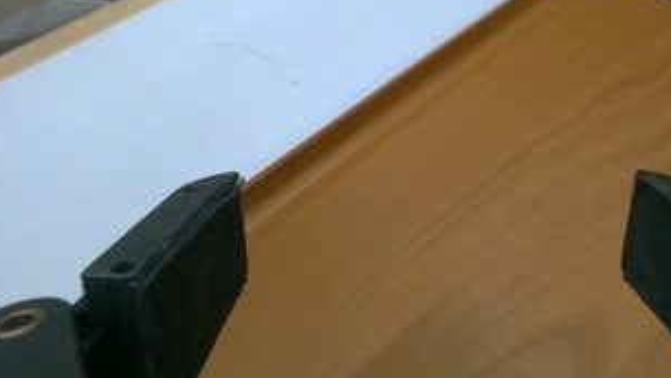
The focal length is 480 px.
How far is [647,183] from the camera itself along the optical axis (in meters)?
0.09

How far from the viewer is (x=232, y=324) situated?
17.0cm

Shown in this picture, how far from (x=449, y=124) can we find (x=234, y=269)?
5.44 inches

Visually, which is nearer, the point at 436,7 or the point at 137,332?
the point at 137,332

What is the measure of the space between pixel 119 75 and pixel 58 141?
5.7 cm

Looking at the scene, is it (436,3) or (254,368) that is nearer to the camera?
(254,368)

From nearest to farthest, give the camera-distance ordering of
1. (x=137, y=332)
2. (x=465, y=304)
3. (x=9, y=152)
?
1. (x=137, y=332)
2. (x=465, y=304)
3. (x=9, y=152)

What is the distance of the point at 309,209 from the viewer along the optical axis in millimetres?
195

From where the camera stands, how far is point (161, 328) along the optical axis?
2.78 inches

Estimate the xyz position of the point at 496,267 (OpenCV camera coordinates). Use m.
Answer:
(0.055, 0.027, 0.159)

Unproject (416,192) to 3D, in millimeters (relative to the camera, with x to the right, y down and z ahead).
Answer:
(33, 1, 187)

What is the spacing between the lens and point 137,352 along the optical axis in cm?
6.8

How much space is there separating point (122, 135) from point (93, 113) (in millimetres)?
34

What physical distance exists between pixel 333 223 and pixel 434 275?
46 millimetres

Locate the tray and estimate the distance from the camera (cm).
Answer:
(511, 179), 17.9 cm

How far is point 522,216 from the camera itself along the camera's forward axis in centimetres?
16.8

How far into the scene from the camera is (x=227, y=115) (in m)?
0.25

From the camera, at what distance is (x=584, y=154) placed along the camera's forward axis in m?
0.18
